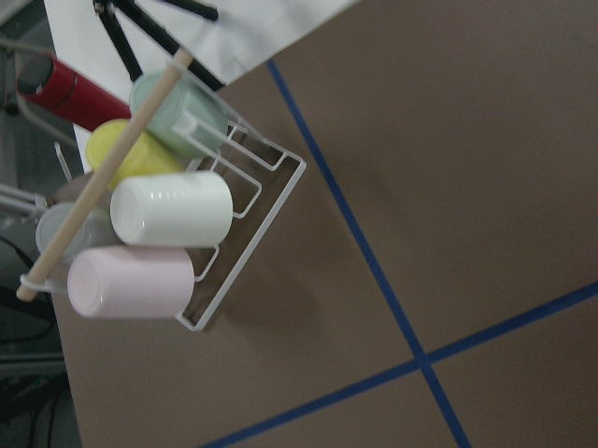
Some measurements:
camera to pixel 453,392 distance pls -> 381mm
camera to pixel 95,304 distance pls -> 344mm
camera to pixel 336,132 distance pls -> 477mm
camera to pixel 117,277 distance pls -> 349mm
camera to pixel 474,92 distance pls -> 434mm
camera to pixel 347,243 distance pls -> 445mm
